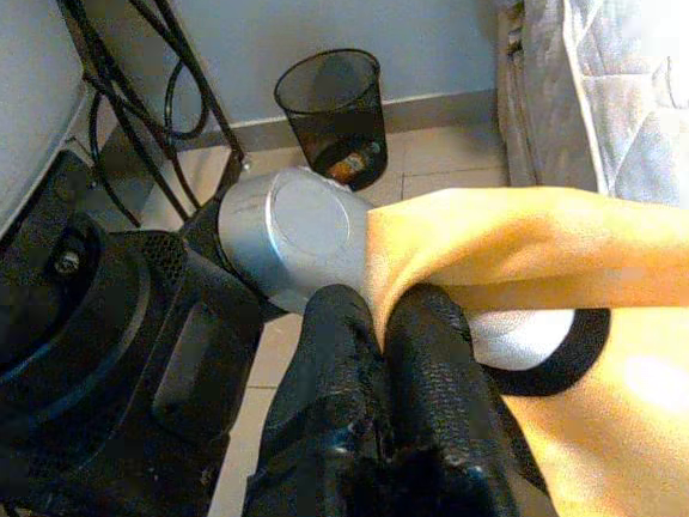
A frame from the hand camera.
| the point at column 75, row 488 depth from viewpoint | 12.1cm |
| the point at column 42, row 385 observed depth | 12.0cm |
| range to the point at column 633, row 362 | 10.4cm |
